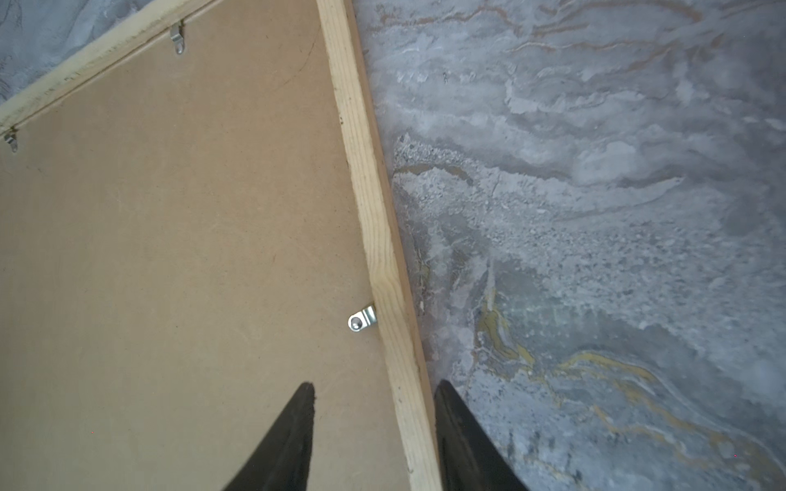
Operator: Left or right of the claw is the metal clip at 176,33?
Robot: left
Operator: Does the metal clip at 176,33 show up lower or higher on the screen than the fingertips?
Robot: higher
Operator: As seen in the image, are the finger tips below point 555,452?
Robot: no
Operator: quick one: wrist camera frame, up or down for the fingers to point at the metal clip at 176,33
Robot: up
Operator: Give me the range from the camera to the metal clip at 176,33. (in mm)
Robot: 189 millimetres
